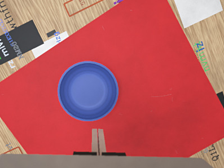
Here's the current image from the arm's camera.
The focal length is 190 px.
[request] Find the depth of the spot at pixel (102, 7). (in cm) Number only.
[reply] 31.2
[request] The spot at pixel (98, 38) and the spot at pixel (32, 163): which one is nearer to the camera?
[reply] spot at pixel (32, 163)
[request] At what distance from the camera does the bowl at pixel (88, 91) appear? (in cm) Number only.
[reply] 31.7
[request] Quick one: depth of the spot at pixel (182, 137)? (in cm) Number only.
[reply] 34.9
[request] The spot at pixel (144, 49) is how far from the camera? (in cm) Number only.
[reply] 32.5
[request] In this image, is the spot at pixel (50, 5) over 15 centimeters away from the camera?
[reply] yes
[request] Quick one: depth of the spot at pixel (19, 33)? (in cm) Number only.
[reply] 30.0
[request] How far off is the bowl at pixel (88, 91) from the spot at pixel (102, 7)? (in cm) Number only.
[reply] 13.4
